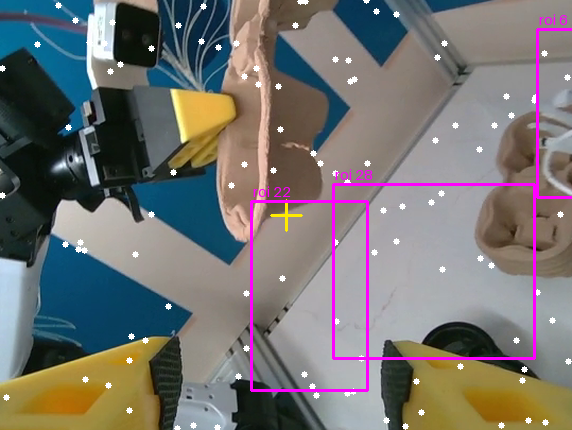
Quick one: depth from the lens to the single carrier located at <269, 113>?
about 19.6 centimetres
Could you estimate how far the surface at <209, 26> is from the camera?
about 70.9 centimetres
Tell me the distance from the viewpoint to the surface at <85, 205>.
about 37.4 centimetres
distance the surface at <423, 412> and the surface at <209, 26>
about 74.9 centimetres
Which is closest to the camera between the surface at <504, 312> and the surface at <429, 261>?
the surface at <504, 312>
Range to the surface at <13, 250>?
about 36.0 centimetres
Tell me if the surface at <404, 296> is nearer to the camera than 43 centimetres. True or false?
false
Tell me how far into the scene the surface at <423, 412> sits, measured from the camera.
about 7.1 centimetres
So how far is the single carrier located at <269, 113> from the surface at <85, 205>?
about 25.2 centimetres
